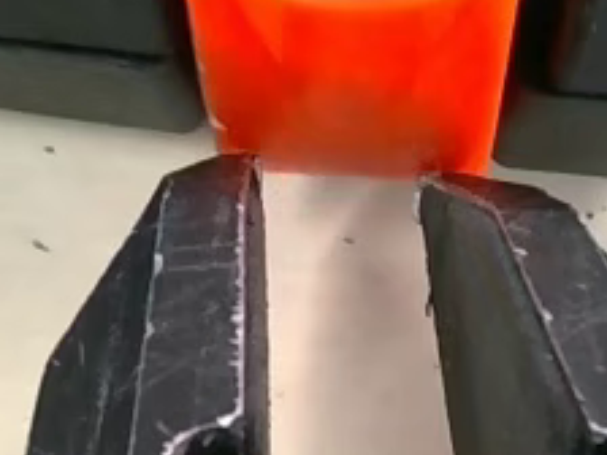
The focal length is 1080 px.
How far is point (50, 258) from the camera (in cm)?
12.7
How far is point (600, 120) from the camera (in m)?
0.106
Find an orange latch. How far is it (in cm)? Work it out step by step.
Position in the image: (353, 36)
Edges: (188, 15), (516, 27)
Apparent size = √((516 − 188)² + (27 − 15)²) = 328 px
True size ≈ 2.6 cm
Depth = focal length × true size / apparent size = 1080 × 2.6 / 328 = 8.6 cm
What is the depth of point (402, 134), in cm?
9.2
